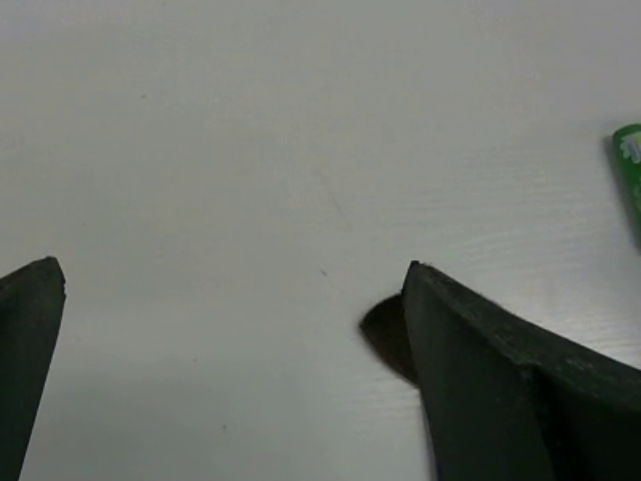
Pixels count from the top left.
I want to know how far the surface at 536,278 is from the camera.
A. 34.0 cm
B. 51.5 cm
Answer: A
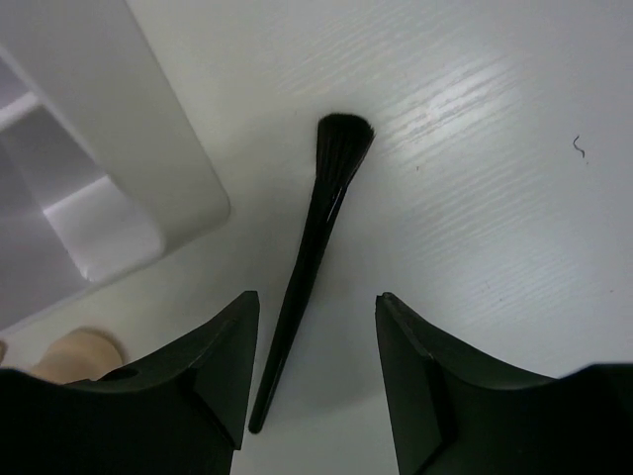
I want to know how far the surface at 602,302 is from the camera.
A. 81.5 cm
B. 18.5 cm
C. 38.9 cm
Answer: B
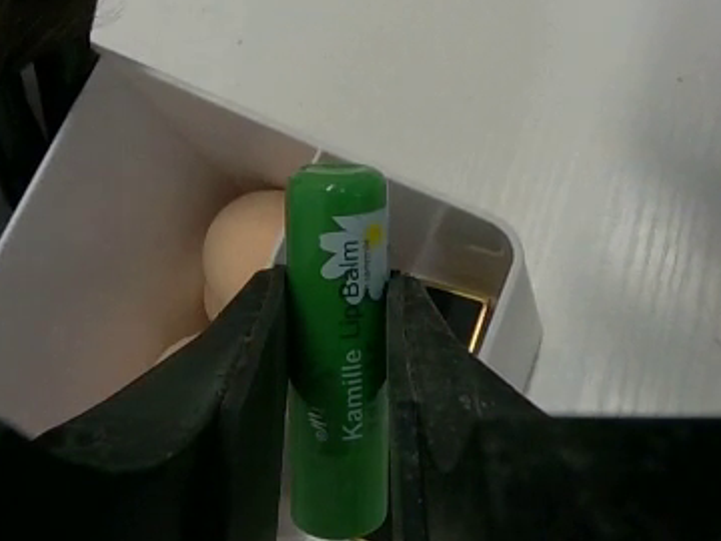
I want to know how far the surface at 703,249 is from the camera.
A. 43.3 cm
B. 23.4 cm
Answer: B
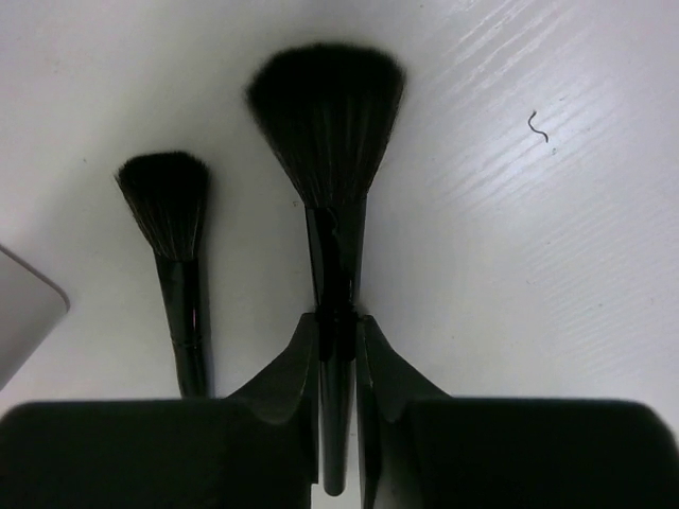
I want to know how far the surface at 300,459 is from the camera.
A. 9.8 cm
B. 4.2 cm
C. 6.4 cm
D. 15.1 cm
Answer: C
